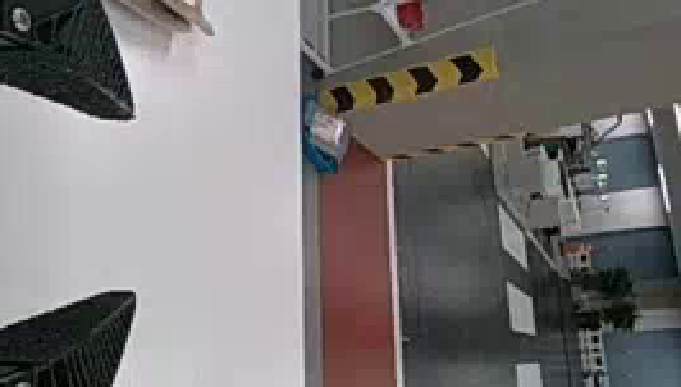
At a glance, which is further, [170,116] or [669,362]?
[669,362]

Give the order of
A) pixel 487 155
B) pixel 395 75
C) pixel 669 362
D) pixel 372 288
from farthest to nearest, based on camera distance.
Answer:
pixel 669 362, pixel 487 155, pixel 372 288, pixel 395 75

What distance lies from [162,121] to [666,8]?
209.3 centimetres

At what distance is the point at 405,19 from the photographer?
2.216 m

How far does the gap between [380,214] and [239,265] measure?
8.658ft

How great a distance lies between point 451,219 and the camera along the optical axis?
4577 millimetres

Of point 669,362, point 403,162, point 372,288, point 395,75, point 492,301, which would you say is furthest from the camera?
point 669,362

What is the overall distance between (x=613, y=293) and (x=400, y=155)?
12212 millimetres

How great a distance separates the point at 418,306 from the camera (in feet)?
11.469

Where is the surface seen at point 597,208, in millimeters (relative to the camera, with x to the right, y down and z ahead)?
(6056, 367, 13142)

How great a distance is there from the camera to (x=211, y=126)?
1.558 ft

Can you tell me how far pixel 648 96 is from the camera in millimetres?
2489

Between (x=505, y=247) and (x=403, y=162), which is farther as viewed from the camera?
(x=505, y=247)

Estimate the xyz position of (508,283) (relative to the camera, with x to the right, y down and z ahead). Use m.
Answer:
(1.995, 1.073, 6.640)

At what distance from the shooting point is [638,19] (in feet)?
6.571

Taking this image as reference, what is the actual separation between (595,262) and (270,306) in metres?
14.704

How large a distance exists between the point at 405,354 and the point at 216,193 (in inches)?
112.77

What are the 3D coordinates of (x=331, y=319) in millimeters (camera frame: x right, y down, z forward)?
(-41, 540, 2383)

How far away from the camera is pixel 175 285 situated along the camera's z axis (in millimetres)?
404

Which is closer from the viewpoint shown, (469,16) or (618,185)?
(469,16)

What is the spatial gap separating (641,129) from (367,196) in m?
11.444

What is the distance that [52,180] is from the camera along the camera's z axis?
1.068 feet

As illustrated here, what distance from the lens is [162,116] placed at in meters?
0.421
